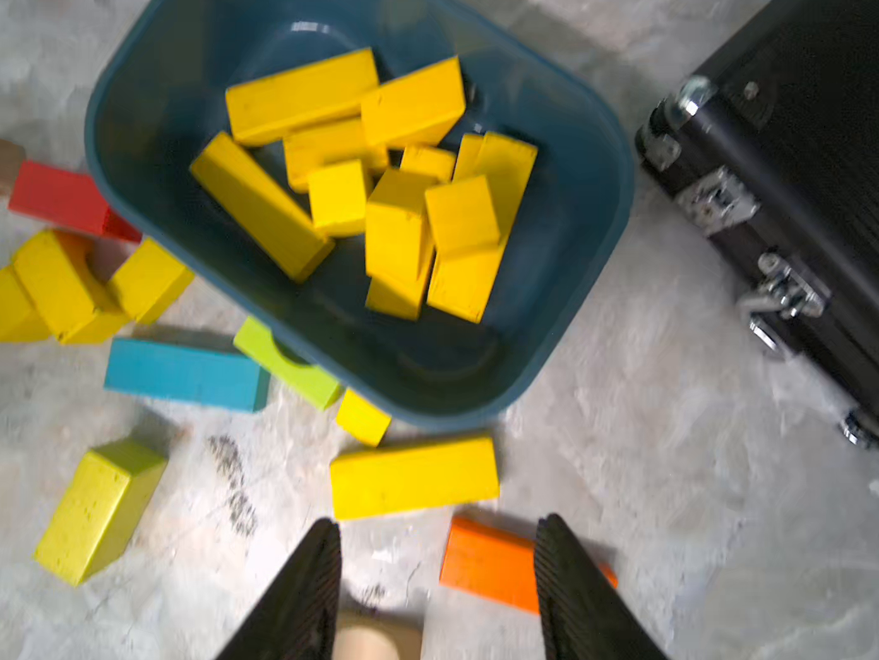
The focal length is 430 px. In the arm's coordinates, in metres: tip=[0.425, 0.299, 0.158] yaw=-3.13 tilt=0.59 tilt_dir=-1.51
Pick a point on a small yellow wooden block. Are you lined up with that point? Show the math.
Small yellow wooden block: at (250, 196)
Spot straight below the gripper: (433, 427)
Offset right in the picture: about -0.105 m
Offset up in the picture: about 0.122 m
Picture right, in the arm's axes = (cos(yaw), sin(yaw)) = (cos(-3.13), sin(-3.13)) = (-1.000, -0.012)
Picture up, in the arm's axes = (-sin(yaw), cos(yaw)) = (0.012, -1.000)
Move = offset right * picture right + offset up * picture up = -0.105 * (-1.000, -0.012) + 0.122 * (0.012, -1.000) = (0.106, -0.121) m
Target = tip + move = (0.425, 0.299) + (0.106, -0.121) = (0.531, 0.178) m
Distance to move = sqrt(0.106^2 + (-0.121)^2) = 0.161 m
Lined up (within 0.02 m)? 0.161 >= 0.02, so no
